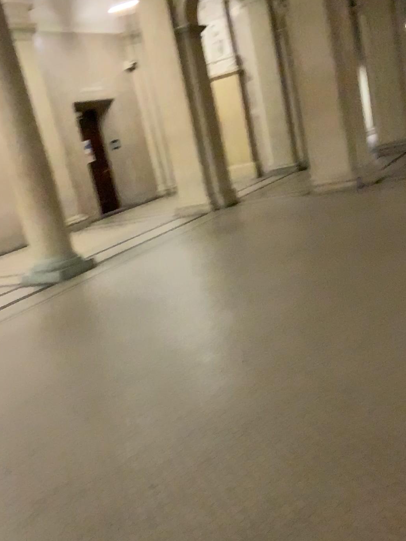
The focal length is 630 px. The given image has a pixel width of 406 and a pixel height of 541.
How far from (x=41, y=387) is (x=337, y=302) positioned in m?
2.19

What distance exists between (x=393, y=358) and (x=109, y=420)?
1.60 metres

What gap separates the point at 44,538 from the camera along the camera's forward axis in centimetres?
243

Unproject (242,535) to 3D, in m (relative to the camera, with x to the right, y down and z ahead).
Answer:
(0.14, 0.94, 2.19)

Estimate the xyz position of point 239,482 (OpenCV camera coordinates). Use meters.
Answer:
(0.15, 0.87, 2.54)

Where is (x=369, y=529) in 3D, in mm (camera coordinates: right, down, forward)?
(560, 870, 2082)

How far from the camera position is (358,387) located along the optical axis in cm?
318

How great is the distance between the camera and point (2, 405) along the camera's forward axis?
4026 millimetres

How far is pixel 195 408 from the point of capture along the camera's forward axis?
336 cm

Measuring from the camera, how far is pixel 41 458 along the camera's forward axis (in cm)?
313

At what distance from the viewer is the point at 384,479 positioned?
234 centimetres

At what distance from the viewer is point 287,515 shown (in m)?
2.26

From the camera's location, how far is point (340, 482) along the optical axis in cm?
239

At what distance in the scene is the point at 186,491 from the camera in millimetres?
2553
